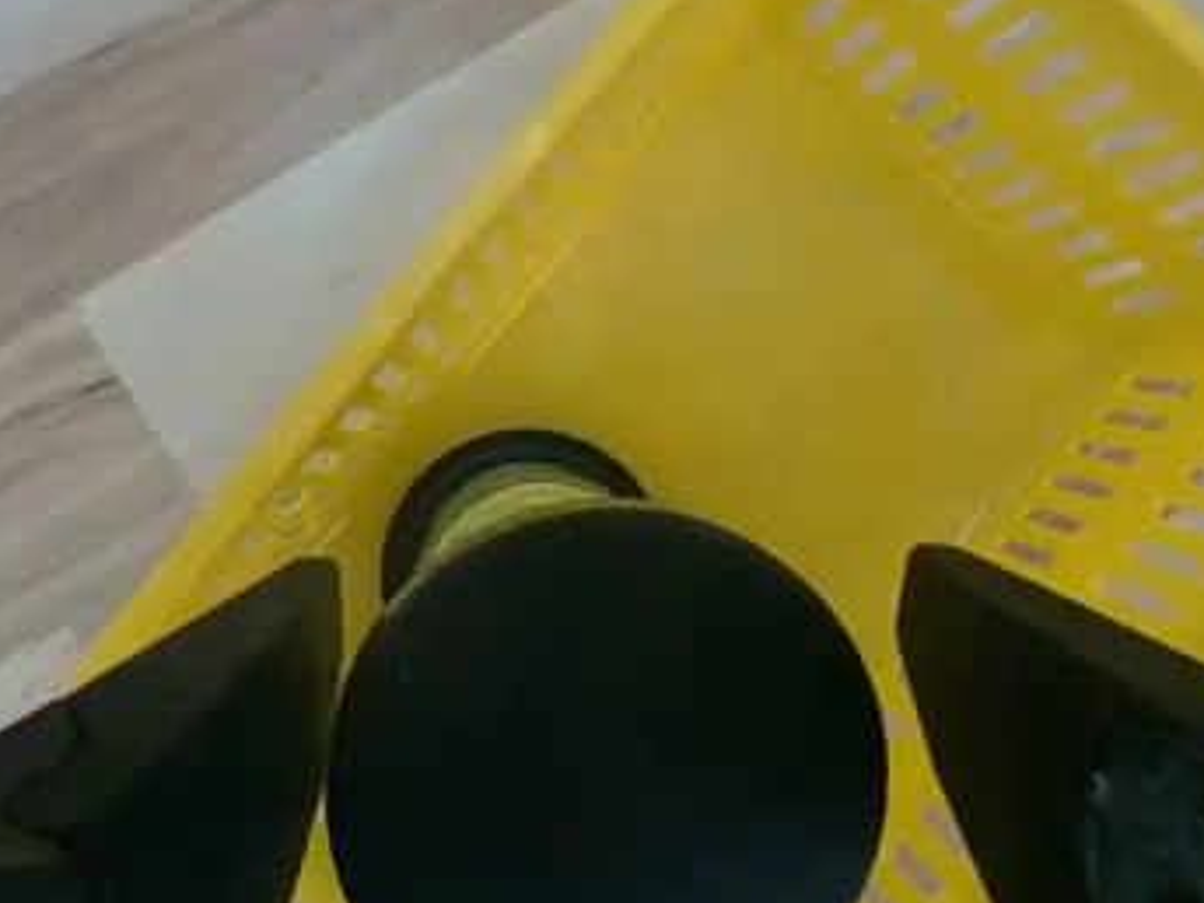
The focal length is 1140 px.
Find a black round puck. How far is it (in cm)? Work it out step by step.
Position in the image: (607, 757)
Edges: (330, 761), (883, 761)
Span in pixels = 883 - 330 = 553 px
True span ~ 4.5 cm
Distance = focal length * true span / span in pixels = 1140 * 4.5 / 553 = 9.3 cm
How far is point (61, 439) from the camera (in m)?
0.186
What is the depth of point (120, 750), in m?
0.066
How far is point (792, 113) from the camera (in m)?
0.192
